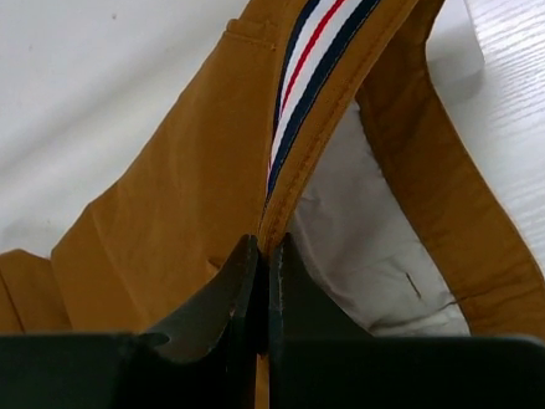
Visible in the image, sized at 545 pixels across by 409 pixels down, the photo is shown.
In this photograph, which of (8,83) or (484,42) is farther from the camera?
(8,83)

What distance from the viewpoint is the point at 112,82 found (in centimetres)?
36.2

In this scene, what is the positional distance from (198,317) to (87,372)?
2.12 inches

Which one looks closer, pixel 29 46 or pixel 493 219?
pixel 493 219

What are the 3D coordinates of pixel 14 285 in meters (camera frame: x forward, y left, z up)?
(0.339, 0.175, -0.055)

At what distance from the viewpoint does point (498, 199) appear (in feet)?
0.785

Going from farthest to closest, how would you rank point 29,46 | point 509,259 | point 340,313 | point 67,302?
point 29,46
point 67,302
point 509,259
point 340,313

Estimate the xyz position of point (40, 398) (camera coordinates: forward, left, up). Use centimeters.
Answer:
(3.2, 1.5, -1.2)

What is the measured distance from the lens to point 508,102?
0.238 metres

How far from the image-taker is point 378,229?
253mm

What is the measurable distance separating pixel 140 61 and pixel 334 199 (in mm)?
187

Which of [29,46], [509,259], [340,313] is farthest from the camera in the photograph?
[29,46]

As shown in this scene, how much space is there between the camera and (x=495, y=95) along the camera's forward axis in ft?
0.789

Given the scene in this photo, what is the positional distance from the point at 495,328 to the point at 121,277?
21.0cm

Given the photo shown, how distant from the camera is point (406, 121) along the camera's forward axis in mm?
249

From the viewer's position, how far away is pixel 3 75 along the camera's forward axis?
1.388 feet

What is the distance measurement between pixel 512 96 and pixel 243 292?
0.654 ft

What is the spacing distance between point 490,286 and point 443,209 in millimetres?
42

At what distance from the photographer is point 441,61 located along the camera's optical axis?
0.244m

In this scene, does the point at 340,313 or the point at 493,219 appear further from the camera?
the point at 493,219

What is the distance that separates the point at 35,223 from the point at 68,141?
0.073 metres

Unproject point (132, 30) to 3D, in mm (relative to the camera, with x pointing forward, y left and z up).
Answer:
(354, 102, 127)

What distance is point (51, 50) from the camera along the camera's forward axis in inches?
15.54
